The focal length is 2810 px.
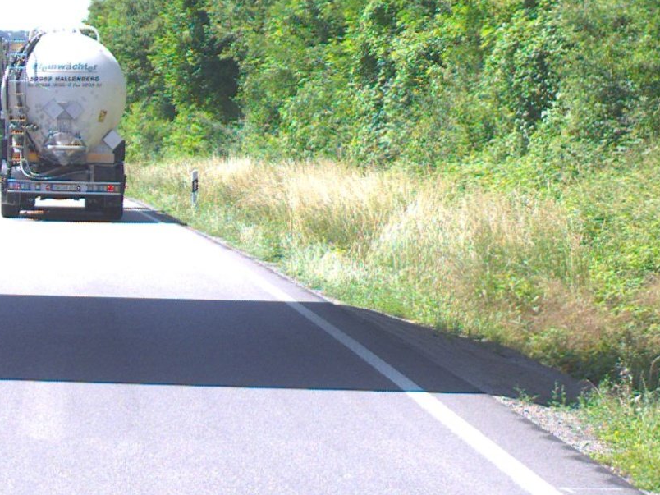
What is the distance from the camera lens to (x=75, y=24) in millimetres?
56022

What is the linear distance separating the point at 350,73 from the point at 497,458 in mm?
60210

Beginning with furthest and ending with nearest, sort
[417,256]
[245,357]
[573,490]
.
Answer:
[417,256]
[245,357]
[573,490]

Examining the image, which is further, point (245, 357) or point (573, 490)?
point (245, 357)

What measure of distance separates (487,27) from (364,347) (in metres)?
37.1

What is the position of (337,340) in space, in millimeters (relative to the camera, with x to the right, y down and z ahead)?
(61, 702, 21537)

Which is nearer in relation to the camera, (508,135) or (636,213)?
(636,213)

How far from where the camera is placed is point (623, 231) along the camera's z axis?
29.6 meters

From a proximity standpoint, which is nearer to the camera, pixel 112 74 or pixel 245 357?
pixel 245 357

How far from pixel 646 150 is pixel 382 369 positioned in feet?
75.8

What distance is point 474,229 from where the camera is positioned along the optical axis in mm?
31947

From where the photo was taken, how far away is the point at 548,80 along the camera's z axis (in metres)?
48.3

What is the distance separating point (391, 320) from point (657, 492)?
1187 cm

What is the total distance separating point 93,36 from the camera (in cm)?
5501

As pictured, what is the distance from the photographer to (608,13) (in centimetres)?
4221

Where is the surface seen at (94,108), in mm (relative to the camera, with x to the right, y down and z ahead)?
(-4582, -2685, 54693)

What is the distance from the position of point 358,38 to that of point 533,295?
4431cm

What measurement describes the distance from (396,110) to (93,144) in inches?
475

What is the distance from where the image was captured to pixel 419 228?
32.0m

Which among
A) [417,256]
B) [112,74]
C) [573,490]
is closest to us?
[573,490]

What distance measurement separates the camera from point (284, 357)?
19.6 m

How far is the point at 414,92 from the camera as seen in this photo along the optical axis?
213 feet

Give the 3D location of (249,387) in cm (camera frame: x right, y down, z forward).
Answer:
(-49, 86, 1729)
